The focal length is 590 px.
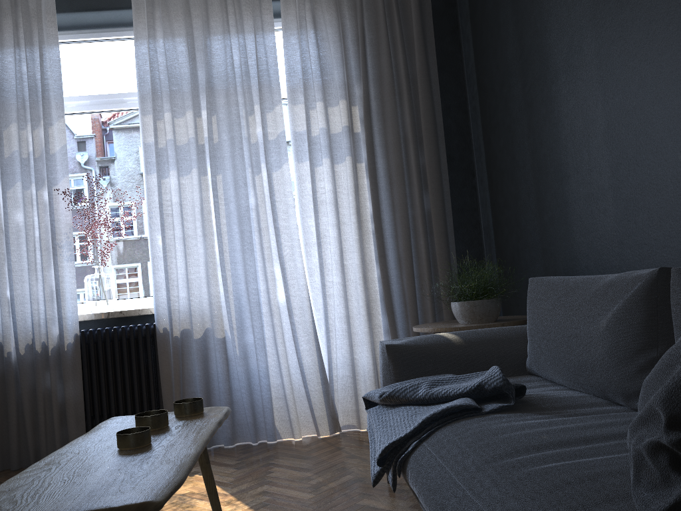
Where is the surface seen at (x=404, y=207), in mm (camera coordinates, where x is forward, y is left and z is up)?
(3543, -382, 342)

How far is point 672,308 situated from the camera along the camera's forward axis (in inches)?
54.2

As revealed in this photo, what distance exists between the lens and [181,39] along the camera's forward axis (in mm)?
3560

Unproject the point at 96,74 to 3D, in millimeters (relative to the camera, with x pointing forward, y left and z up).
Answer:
(3891, 1613, 1254)

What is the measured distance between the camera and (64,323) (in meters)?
3.37

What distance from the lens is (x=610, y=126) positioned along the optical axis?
7.27ft

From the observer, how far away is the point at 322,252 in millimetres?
3492

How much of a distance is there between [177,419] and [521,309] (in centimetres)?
233

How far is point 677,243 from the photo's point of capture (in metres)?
1.90

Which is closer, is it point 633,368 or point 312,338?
point 633,368

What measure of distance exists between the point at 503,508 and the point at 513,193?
239cm

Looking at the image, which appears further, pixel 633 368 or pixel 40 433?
pixel 40 433

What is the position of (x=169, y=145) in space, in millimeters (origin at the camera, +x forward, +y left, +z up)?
(3513, 1020, 712)

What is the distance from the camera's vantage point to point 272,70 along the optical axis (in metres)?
3.58

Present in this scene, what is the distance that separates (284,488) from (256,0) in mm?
2758

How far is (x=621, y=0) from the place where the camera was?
2.08 m

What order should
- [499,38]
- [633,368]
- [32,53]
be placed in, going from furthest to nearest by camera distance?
[32,53] > [499,38] > [633,368]

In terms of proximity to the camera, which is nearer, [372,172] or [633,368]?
[633,368]

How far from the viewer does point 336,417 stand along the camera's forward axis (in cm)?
344

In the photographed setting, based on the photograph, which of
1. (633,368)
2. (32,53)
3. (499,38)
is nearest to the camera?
(633,368)

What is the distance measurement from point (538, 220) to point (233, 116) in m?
1.84

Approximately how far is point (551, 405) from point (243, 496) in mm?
1396

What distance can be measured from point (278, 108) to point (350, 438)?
78.2 inches
